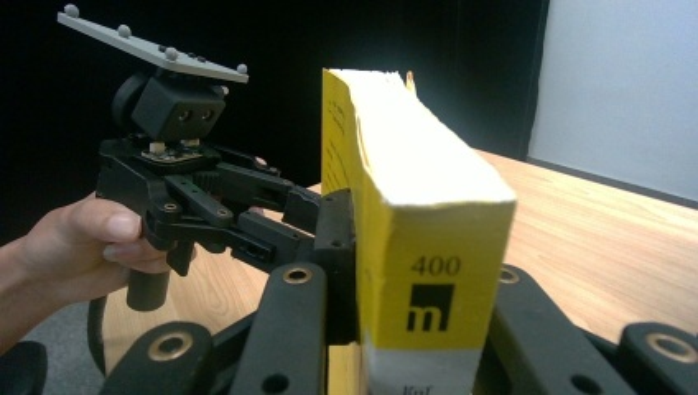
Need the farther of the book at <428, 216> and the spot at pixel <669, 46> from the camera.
spot at pixel <669, 46>
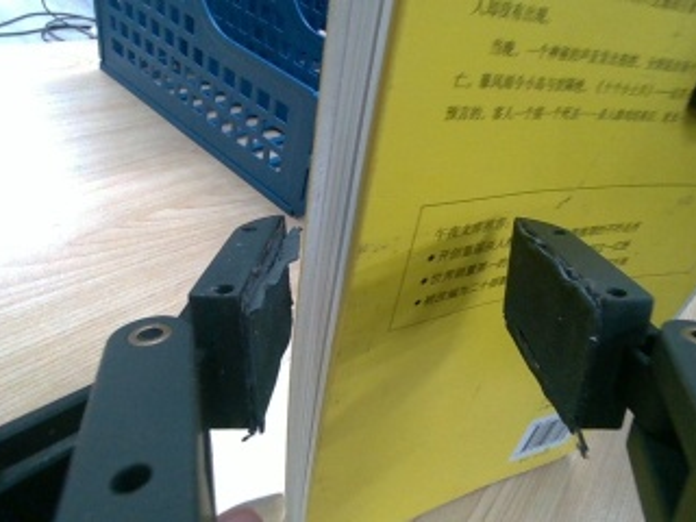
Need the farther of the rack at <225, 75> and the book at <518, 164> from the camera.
rack
